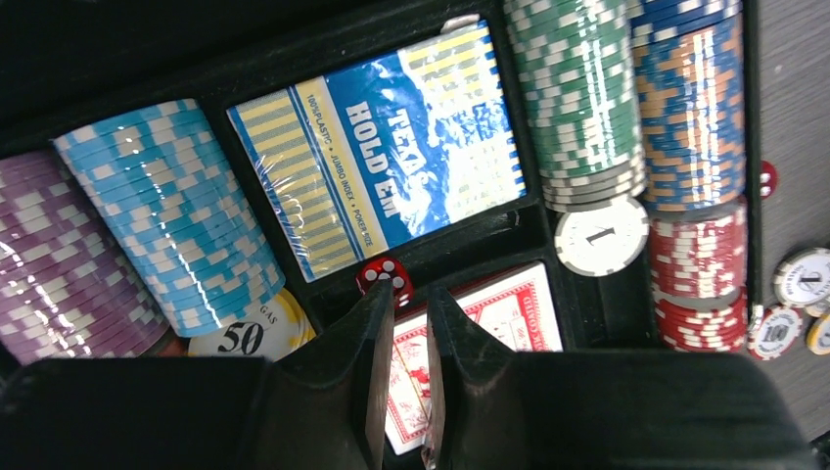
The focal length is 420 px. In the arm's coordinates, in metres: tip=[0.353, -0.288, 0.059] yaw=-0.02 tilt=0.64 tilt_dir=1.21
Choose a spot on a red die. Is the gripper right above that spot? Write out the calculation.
Red die: at (385, 268)
Going straight down, the gripper lands at: (397, 274)
Gap right in the picture ≈ -0.004 m
Gap up in the picture ≈ 0.002 m
Picture right, in the arm's axes = (cos(yaw), sin(yaw)) = (cos(-0.02), sin(-0.02)) = (1.000, -0.020)
Picture up, in the arm's axes = (-sin(yaw), cos(yaw)) = (0.020, 1.000)
Move = gap right × picture right + gap up × picture up = -0.004 × (1.000, -0.020) + 0.002 × (0.020, 1.000) = (-0.004, 0.002) m
Goal = tip + move = (0.353, -0.288) + (-0.004, 0.002) = (0.349, -0.286) m
Distance to move = √((-0.004)² + 0.002²) = 0.004 m
Lined up (within 0.02 m)? 0.004 < 0.02, so yes
